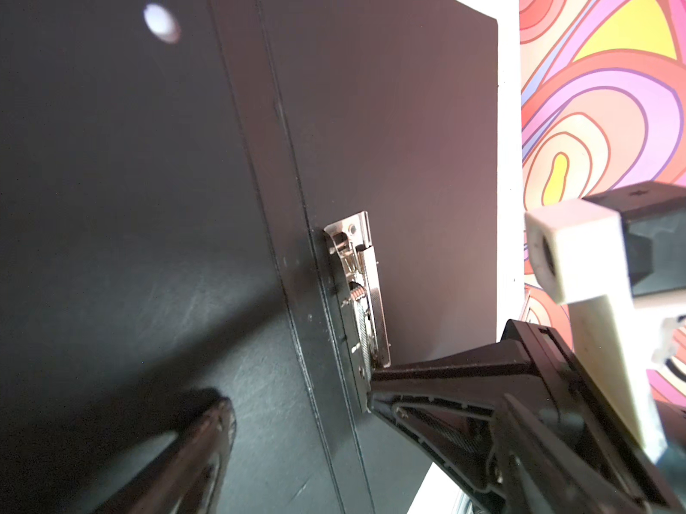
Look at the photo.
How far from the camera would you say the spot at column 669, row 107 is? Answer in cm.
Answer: 38.0
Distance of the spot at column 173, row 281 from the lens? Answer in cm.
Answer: 8.6
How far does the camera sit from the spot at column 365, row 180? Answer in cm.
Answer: 14.2
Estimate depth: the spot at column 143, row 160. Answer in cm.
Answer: 7.8
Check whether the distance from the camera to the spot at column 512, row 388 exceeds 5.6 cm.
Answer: yes
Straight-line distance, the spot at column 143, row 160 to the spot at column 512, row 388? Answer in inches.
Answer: 6.2
